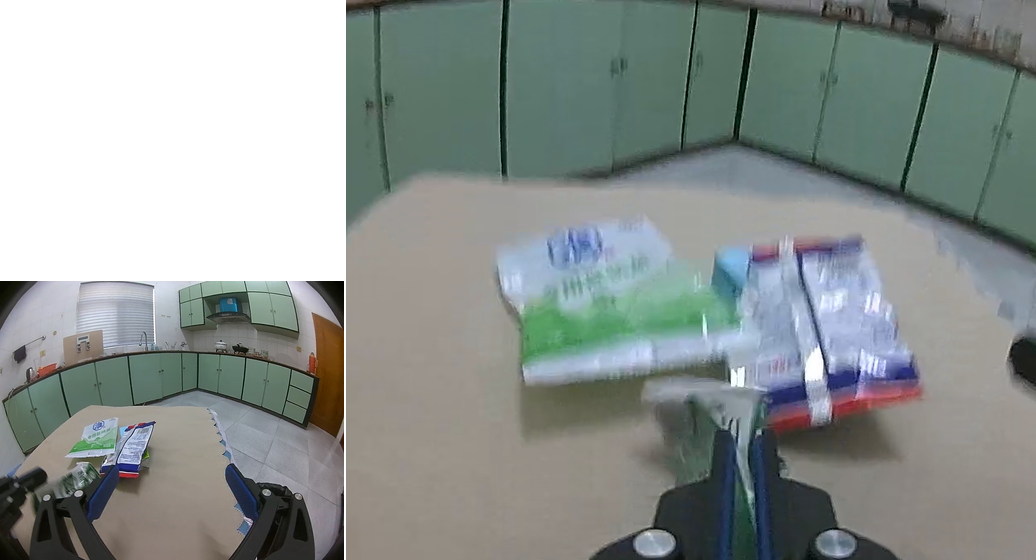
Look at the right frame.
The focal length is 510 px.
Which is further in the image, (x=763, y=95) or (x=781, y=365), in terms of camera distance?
(x=763, y=95)

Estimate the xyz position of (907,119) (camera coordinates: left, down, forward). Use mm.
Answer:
(-918, -715, 1981)

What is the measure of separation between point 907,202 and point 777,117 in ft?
2.53

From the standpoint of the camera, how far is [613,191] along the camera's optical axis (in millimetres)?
489

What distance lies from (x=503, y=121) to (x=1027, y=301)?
1.86m

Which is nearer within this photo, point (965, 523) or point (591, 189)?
point (965, 523)

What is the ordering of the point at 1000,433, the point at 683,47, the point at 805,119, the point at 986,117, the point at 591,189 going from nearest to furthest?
the point at 1000,433, the point at 591,189, the point at 986,117, the point at 683,47, the point at 805,119

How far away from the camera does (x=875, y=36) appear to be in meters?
1.94

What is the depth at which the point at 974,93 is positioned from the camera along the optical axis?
174.3 centimetres

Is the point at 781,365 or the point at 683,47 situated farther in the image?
the point at 683,47

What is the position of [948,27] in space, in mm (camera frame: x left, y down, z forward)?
(-1099, -1157, 1839)

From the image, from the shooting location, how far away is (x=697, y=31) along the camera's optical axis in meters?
2.06

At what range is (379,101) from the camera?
118.8 centimetres

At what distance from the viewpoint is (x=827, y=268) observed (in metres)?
0.28

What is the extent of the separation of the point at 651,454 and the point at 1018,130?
2078mm

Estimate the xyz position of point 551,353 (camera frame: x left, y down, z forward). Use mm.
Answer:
(67, 34, 233)

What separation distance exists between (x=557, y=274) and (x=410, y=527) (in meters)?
0.18

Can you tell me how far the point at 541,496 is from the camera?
0.622ft

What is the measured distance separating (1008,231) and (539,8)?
199.5 centimetres

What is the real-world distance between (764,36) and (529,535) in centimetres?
252.5

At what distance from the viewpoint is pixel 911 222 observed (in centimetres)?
47.5

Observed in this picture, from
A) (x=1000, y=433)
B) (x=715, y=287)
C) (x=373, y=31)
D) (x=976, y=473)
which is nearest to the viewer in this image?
(x=976, y=473)

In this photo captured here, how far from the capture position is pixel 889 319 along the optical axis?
0.24 meters
